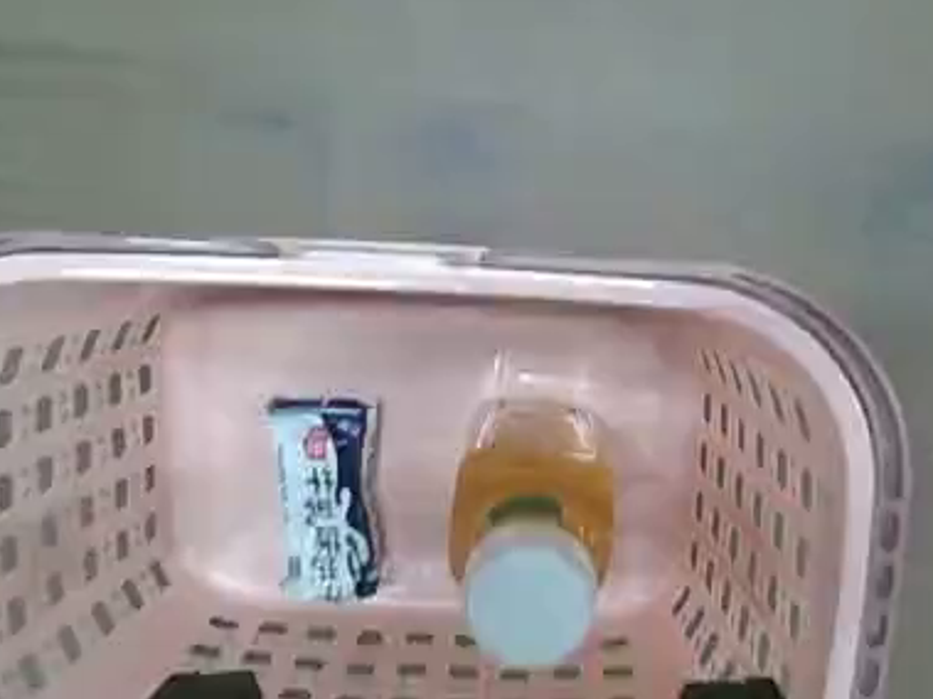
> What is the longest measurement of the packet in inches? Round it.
About 3 inches
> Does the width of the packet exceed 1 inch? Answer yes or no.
Yes
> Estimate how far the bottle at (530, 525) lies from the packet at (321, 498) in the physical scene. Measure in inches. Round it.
About 6 inches
